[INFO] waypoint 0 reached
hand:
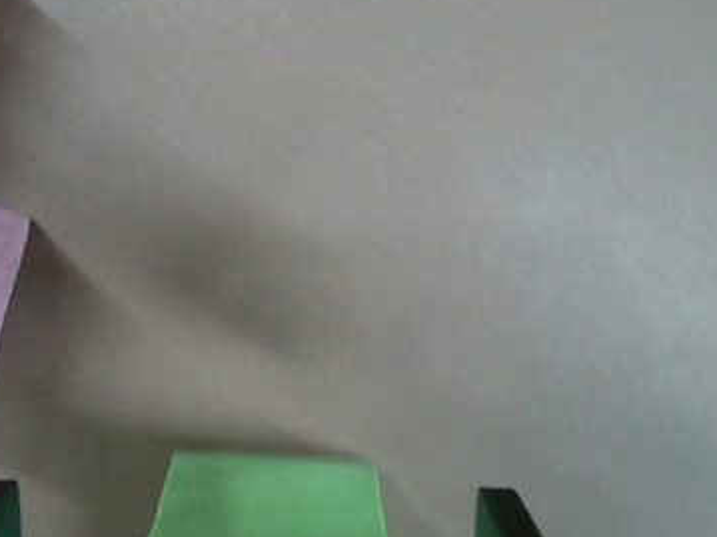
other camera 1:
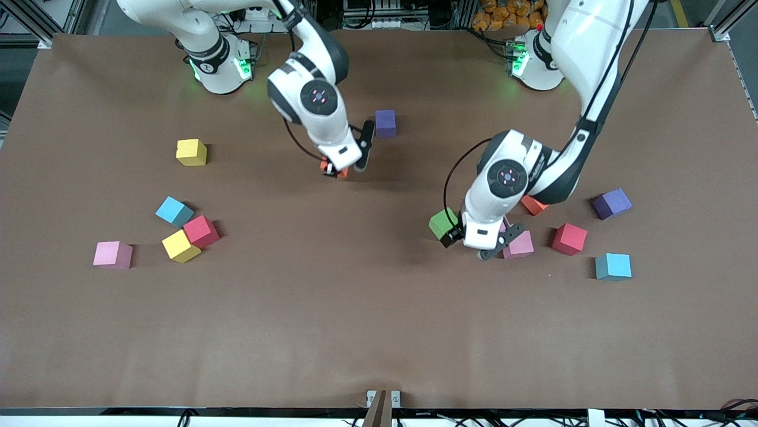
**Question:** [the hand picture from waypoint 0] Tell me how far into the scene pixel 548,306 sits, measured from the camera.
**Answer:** 0.232 metres

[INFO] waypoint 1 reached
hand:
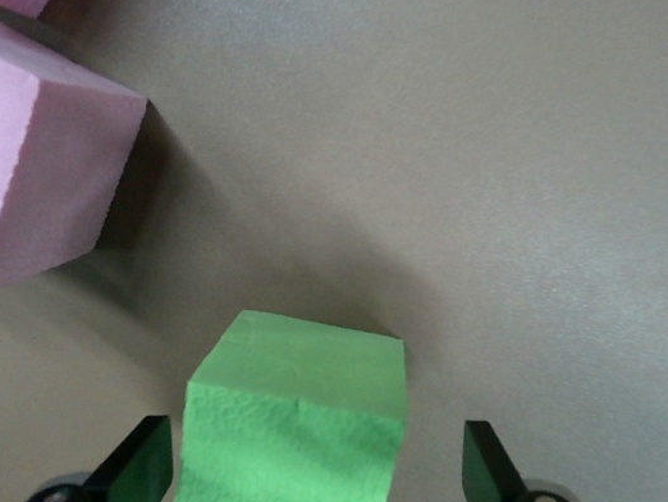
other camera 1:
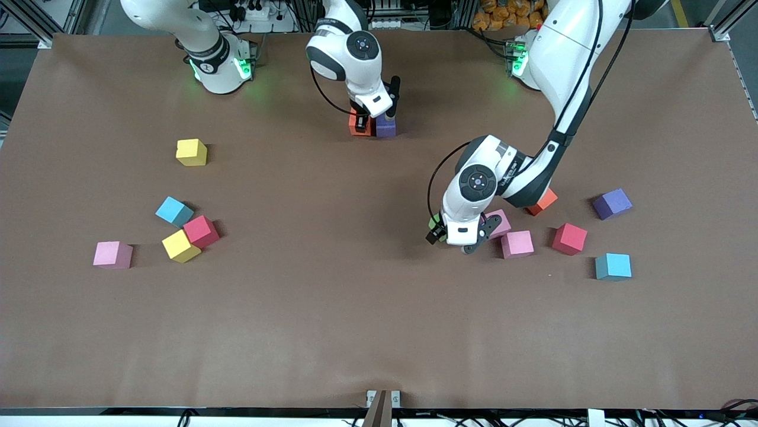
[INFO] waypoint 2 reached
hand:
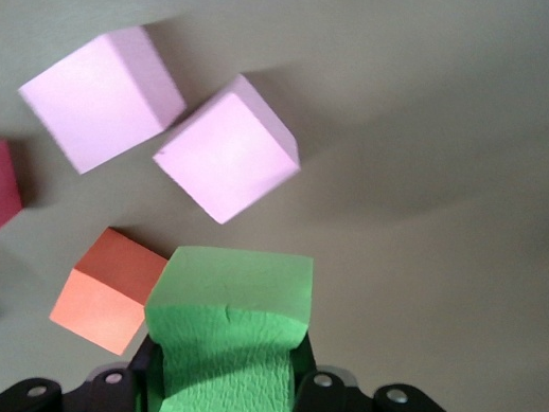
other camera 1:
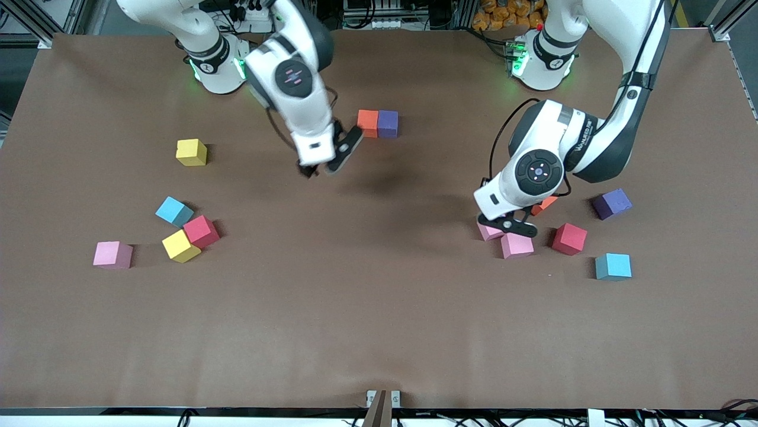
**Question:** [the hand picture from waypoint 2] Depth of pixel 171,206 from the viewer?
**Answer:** 0.323 metres

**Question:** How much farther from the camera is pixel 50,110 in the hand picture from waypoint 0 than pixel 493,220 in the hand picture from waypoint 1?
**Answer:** 0.032 metres

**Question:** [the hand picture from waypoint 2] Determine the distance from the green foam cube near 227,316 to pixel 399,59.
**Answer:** 0.209 metres

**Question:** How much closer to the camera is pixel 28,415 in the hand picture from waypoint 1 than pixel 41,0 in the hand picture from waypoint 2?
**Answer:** 0.054 metres

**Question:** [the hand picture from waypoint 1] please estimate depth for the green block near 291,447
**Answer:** 0.127 metres

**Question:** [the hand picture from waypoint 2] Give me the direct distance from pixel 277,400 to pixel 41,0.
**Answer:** 0.276 metres

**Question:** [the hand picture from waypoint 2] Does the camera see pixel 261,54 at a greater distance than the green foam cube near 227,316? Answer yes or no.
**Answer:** yes

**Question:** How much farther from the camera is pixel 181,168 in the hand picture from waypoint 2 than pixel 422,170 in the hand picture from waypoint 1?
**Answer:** 0.071 metres

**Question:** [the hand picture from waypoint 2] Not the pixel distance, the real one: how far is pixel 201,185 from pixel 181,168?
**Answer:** 0.016 metres

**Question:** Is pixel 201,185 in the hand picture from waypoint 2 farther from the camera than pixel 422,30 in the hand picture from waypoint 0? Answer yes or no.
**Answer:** yes

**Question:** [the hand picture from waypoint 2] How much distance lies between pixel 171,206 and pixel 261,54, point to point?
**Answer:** 0.135 metres

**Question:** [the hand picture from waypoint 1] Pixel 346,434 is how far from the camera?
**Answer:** 0.126 metres

